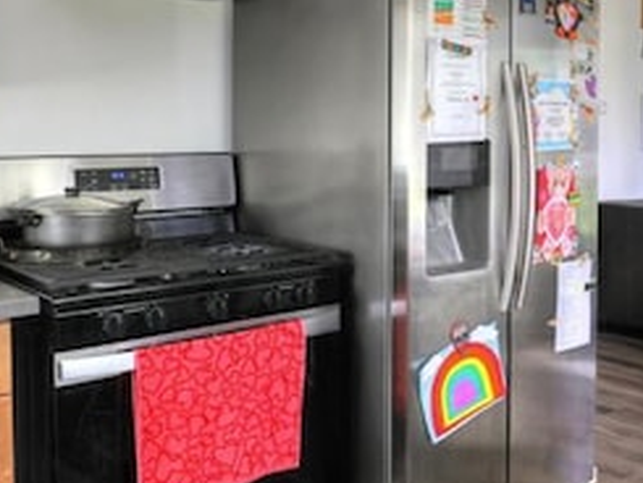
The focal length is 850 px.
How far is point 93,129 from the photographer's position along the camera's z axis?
2.72 m

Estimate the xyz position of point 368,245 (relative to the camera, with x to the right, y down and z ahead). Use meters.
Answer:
(0.14, 0.01, 2.41)

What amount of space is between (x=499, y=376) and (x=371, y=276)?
1.76 ft

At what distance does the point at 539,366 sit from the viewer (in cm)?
270

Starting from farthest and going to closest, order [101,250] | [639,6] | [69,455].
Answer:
[639,6] > [101,250] > [69,455]

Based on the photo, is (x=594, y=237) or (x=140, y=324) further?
(x=594, y=237)

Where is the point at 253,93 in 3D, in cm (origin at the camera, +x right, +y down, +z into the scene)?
(-22, -49, 281)

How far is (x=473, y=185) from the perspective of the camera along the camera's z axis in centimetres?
250

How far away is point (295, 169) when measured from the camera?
2.66 metres

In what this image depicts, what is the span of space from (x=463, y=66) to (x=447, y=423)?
3.32 feet

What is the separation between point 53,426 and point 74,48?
119 centimetres

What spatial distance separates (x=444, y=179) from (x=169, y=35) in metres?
1.06

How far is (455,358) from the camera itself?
8.08ft

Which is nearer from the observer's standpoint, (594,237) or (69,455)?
(69,455)

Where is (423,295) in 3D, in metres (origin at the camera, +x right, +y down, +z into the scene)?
(0.29, 0.14, 2.36)

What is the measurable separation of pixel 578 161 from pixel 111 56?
153 cm

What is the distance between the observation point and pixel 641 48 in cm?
564

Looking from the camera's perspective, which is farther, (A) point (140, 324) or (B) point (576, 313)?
(B) point (576, 313)

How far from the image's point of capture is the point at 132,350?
2087 mm

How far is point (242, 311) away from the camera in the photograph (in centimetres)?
226

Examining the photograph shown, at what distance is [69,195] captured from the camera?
2613 millimetres

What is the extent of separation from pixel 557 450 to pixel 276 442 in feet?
3.31

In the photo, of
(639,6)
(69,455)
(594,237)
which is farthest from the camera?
(639,6)
